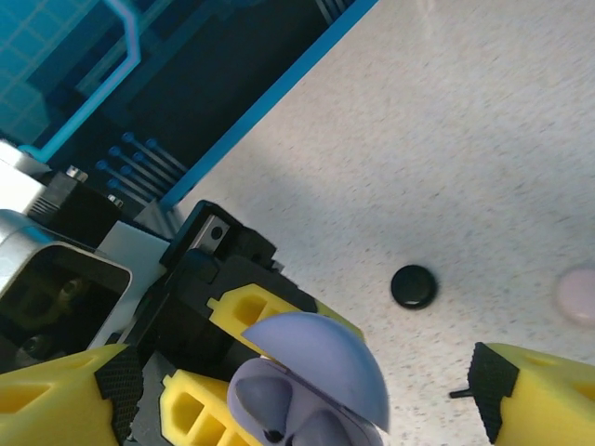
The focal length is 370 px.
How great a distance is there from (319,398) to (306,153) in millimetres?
520

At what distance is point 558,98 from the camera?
40.9 centimetres

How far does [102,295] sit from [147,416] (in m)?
0.044

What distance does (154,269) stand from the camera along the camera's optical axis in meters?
0.151

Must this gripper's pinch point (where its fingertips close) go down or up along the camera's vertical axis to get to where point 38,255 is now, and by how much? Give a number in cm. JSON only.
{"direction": "up", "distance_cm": 2.7}

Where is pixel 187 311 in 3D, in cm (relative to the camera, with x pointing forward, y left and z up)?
(14.6, 4.5, -3.4)

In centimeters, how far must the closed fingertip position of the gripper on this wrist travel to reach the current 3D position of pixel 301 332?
0.7

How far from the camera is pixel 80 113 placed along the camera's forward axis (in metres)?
0.620

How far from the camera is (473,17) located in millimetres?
540

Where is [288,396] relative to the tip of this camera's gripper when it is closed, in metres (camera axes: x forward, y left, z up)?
(0.005, 0.004, -0.011)

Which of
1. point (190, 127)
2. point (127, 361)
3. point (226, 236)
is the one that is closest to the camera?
point (127, 361)

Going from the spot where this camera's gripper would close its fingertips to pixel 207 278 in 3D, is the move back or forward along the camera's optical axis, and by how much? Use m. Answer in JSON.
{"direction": "forward", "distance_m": 0.040}

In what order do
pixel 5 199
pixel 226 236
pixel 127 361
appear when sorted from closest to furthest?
pixel 127 361 < pixel 5 199 < pixel 226 236

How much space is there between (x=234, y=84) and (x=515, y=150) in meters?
0.529

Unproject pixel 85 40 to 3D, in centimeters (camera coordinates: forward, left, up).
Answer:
(56.9, 33.8, 29.5)

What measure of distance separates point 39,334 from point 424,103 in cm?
51.8

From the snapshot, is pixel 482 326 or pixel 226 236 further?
pixel 482 326

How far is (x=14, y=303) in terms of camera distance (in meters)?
0.095

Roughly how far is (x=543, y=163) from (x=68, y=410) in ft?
1.477

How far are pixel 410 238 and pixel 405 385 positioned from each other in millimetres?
160

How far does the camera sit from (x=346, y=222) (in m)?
0.482

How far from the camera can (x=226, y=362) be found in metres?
0.159

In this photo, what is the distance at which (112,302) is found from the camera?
4.69 inches

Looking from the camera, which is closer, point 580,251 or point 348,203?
point 580,251

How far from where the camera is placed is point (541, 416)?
6.6 centimetres

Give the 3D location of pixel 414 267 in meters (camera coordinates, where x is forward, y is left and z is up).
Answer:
(0.385, -0.122, -0.043)
